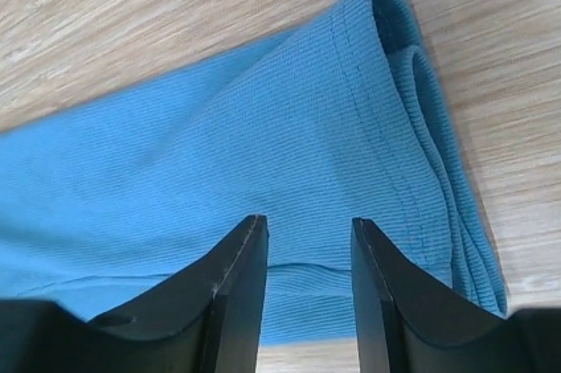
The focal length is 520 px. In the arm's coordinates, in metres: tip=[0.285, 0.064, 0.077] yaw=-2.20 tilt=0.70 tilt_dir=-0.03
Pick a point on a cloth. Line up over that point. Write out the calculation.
Cloth: pixel (311, 127)
Spot straight below the gripper: (364, 176)
Offset right in the picture ≈ -0.021 m
Offset up in the picture ≈ 0.017 m
Picture right, in the arm's axes = (cos(yaw), sin(yaw)) = (cos(-2.20), sin(-2.20)) = (-0.589, -0.808)
Picture up, in the arm's axes = (-sin(yaw), cos(yaw)) = (0.808, -0.589)
Move = offset right × picture right + offset up × picture up = -0.021 × (-0.589, -0.808) + 0.017 × (0.808, -0.589) = (0.026, 0.007) m
Target = tip + move = (0.285, 0.064) + (0.026, 0.007) = (0.311, 0.071) m
Length of the move = √(0.026² + 0.007²) = 0.027 m
Lined up already (within 0.02 m)? 0.027 ≥ 0.02, so no
